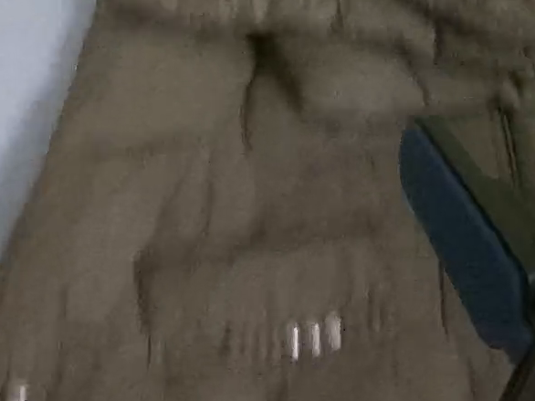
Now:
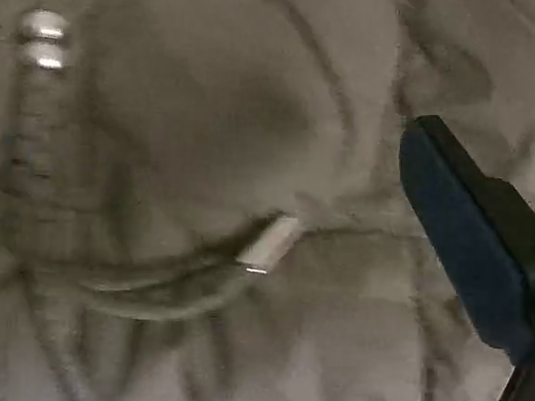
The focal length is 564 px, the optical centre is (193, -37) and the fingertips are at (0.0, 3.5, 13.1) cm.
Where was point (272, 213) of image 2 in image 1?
out of view
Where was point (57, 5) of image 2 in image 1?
[25, 387]
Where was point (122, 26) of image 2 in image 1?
out of view
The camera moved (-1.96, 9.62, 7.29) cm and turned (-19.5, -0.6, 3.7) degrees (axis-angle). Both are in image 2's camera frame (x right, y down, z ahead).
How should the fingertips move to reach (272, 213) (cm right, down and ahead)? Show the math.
Match in image 1: out of view, so can't triangulate
Depth by eye ≈ 12.6 cm
Right of the camera ≈ 1.9 cm
Down from the camera ≈ 6.0 cm
From the fingertips = (right, down, depth) - fingertips = (1.9, 6.0, 12.6) - (0.0, 3.5, 13.1) = (1.9, 2.5, -0.5) cm
Would the fingertips close on that exact spot? no
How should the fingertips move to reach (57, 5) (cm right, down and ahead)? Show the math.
Match in image 1: (25, 387)
Lens distortion: too large to triangulate
Depth by eye ≈ 14.9 cm
Right of the camera = (x - centre x) · depth / focal length = (57 - 193) · 14.9 / 564 = -3.6 cm
Down from the camera = (y - centre y) · depth / focal length = (5 - (-37)) · 14.9 / 564 = 1.1 cm
From the fingertips = (right, down, depth) - fingertips = (-3.6, 1.1, 14.9) - (0.0, 3.5, 13.1) = (-3.6, -2.4, 1.8) cm
Would the fingertips close on that exact spot? no
